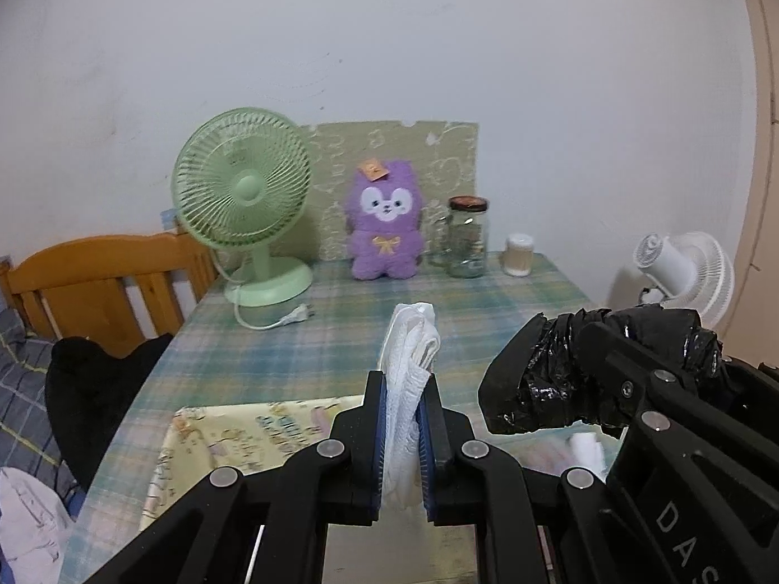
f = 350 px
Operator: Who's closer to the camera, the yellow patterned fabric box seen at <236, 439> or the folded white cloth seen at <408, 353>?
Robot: folded white cloth
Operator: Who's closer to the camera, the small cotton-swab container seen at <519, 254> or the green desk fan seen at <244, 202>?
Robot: green desk fan
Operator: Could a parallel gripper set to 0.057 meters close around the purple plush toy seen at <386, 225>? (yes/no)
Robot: no
